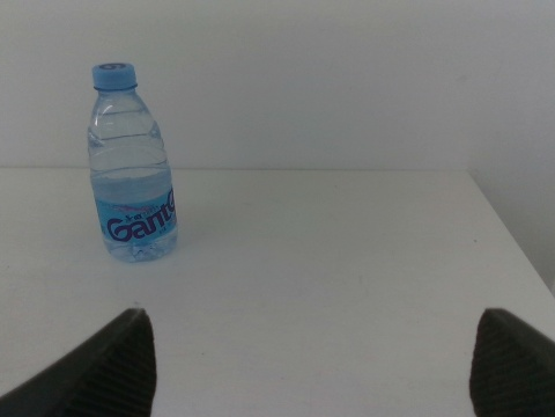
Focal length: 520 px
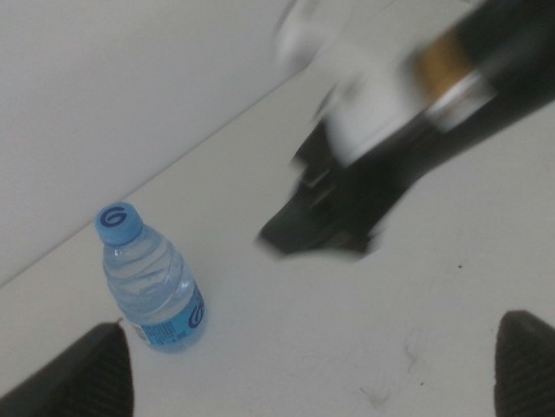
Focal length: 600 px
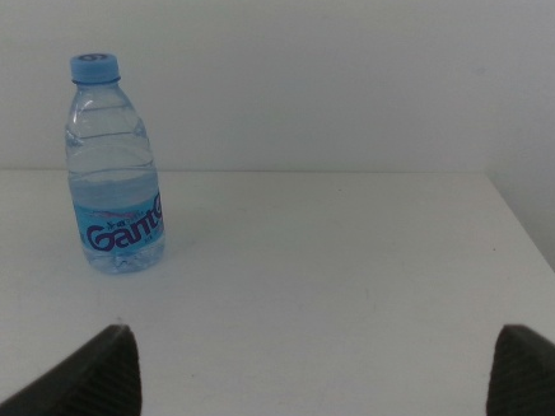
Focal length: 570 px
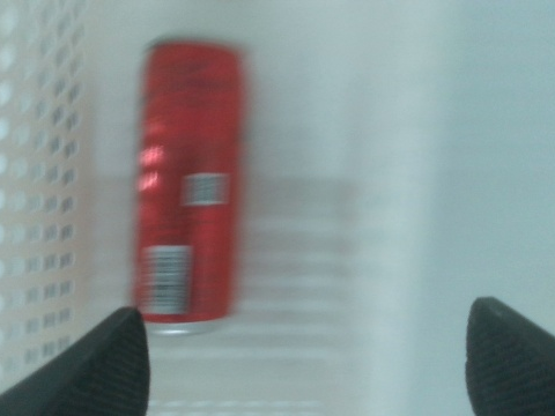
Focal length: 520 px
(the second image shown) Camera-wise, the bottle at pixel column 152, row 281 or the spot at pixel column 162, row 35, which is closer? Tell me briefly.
The bottle at pixel column 152, row 281, I think.

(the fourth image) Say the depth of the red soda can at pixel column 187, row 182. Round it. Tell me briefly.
Roughly 25 cm.

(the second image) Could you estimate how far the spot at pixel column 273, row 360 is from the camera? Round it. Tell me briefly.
53 cm.

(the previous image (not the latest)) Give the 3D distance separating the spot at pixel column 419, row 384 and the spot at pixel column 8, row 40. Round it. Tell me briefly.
51 cm or so.

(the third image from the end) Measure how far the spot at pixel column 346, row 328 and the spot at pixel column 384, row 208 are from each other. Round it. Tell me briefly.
25 cm

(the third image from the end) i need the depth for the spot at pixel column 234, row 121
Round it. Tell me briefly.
75 cm.

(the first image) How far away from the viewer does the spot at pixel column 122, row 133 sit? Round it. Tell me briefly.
41 cm or so.

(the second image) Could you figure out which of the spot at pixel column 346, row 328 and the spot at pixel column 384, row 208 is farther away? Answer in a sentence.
The spot at pixel column 346, row 328 lies farther out.

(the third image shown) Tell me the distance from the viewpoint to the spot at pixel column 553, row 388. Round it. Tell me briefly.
9 cm from the camera.

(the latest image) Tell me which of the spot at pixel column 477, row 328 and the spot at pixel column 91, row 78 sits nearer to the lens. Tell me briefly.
The spot at pixel column 477, row 328, it seems.

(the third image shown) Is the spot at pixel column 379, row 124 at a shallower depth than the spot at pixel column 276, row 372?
No

